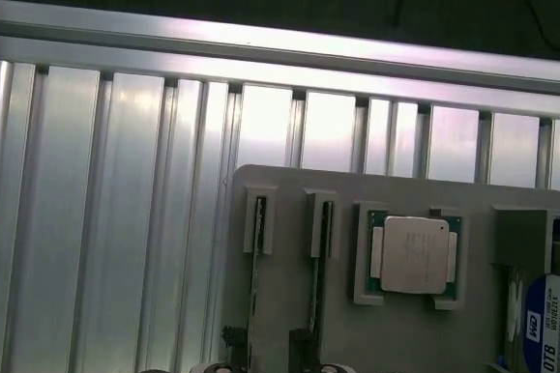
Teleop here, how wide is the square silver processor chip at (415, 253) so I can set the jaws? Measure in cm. 3.8
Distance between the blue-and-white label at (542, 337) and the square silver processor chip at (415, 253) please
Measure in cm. 7.4
